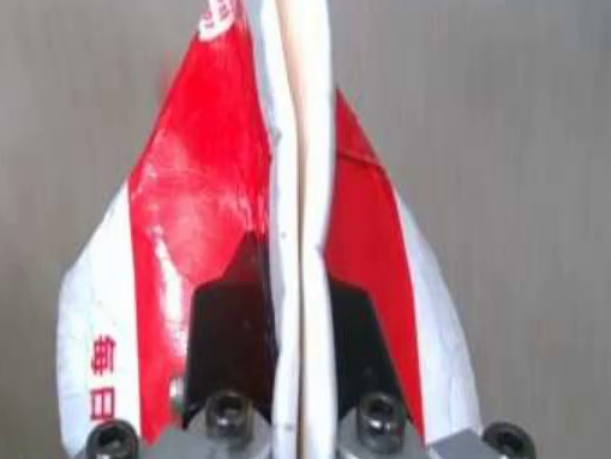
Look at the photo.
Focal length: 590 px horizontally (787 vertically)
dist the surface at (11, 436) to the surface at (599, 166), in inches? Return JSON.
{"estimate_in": 10.9}
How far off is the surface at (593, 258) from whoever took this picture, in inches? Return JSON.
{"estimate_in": 10.7}
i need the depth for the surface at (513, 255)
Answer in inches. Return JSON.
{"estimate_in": 10.6}
